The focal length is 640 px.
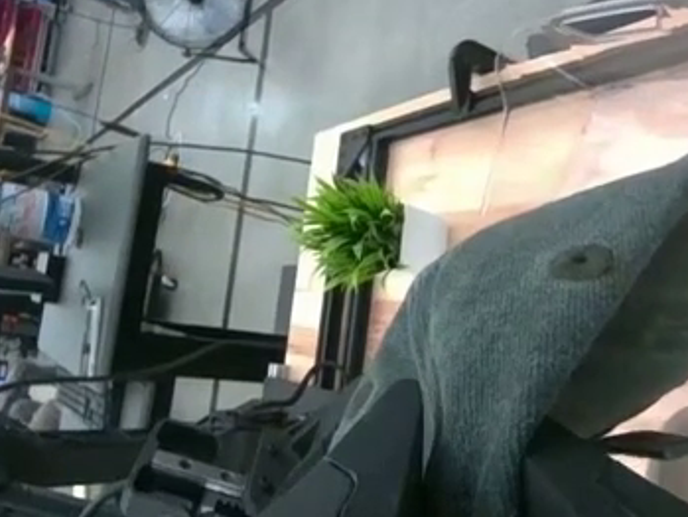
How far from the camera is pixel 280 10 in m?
3.175

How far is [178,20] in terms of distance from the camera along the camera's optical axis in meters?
3.275

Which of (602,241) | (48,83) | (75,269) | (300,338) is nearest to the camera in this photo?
(602,241)

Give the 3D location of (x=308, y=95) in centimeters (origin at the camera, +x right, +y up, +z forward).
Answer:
(-14.5, 69.2, 279.4)

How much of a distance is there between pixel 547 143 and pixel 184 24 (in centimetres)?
305.8

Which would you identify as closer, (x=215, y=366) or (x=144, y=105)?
(x=215, y=366)

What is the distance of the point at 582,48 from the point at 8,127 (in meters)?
5.614

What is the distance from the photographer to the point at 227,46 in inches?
139.64

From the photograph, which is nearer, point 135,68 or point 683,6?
point 683,6

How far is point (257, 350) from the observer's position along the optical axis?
1247mm

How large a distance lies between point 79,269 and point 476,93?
1006 mm

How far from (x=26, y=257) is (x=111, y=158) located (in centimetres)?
32.1

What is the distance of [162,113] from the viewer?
14.303ft

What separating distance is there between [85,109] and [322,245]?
561.0 cm

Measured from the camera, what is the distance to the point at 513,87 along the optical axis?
603 millimetres

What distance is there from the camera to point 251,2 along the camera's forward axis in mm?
3383

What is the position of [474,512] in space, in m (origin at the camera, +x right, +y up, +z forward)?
(0.017, -0.032, 0.078)

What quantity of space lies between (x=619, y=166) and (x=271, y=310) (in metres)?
2.290

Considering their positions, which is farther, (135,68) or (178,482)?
(135,68)

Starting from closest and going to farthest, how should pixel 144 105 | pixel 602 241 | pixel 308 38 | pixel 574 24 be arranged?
pixel 602 241 → pixel 574 24 → pixel 308 38 → pixel 144 105

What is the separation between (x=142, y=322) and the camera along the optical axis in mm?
1156

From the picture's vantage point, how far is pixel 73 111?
5.661m

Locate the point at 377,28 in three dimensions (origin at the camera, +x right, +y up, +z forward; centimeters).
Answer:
(13.0, 85.1, 242.2)
